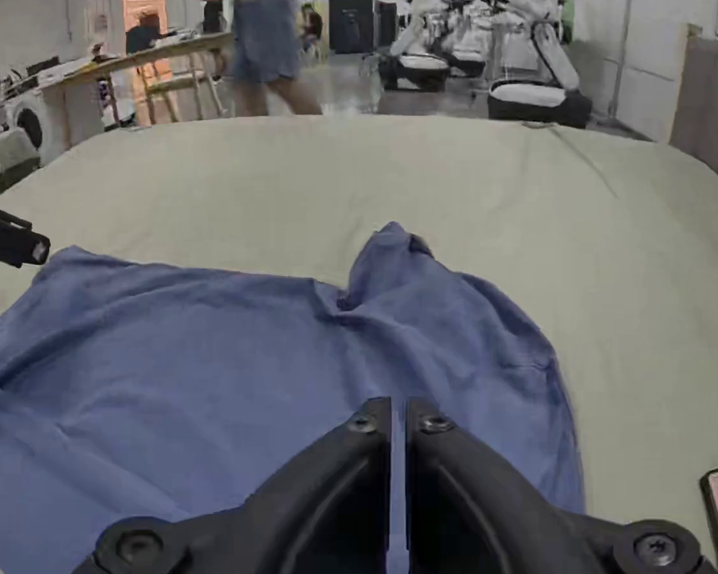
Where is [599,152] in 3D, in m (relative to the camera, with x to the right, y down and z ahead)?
(0.536, -0.295, 0.655)

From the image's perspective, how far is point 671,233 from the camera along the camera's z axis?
39.1cm

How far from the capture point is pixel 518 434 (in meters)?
0.223

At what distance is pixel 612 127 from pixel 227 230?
124.55 inches

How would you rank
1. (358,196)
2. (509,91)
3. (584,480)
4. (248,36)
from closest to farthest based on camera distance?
(584,480) → (358,196) → (248,36) → (509,91)

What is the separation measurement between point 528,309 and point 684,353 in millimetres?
166

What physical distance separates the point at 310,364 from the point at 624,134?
311.8 centimetres

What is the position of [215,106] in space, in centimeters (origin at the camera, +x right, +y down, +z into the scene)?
(-139.0, -163.8, 297.0)

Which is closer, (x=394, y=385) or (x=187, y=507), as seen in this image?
(x=187, y=507)

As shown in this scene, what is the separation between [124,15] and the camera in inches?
197.80

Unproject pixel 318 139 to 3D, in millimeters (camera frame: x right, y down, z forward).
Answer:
(-95, -321, 756)

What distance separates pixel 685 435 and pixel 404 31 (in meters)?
3.850

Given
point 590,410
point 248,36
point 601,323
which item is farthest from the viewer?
point 248,36

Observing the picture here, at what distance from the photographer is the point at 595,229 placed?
0.415m

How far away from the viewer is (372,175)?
577mm

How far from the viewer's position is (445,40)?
12.588ft

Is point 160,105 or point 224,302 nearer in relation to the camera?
point 224,302

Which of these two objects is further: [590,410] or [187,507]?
[590,410]

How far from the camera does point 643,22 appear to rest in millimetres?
1646

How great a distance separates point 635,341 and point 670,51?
2.776 m

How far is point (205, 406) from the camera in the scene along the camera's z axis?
260 millimetres

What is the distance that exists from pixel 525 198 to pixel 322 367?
395mm

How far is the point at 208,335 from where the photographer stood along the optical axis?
1.031 feet
